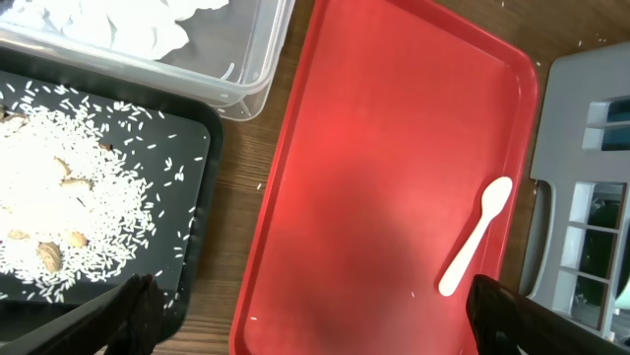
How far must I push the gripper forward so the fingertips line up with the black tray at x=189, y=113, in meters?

The black tray at x=189, y=113: 0.189 meters.

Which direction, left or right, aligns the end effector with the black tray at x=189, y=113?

Left!

